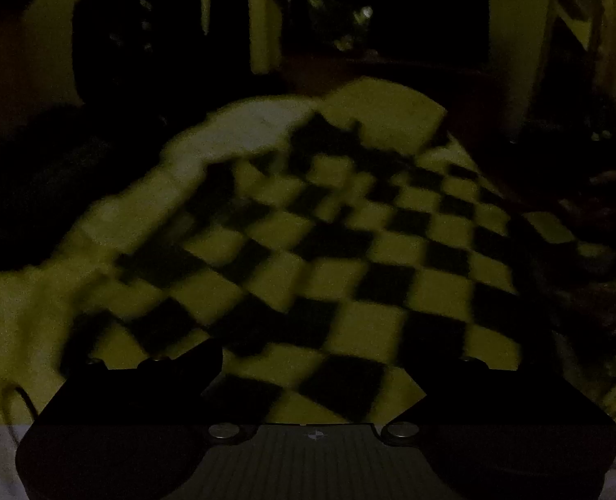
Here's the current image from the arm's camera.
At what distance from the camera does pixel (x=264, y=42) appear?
46.0in
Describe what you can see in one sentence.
In a dimly lit room, a dark and light checked cloth is spread over a pale surface, with the dark jaws of my gripper at the bottom of the view.
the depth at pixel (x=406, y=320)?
8.4in
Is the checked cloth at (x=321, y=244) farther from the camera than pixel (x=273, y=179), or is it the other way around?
pixel (x=273, y=179)
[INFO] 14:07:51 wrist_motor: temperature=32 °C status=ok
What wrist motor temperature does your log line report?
The log reports a wrist motor temperature of 32 °C.
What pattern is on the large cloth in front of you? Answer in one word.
Checkered
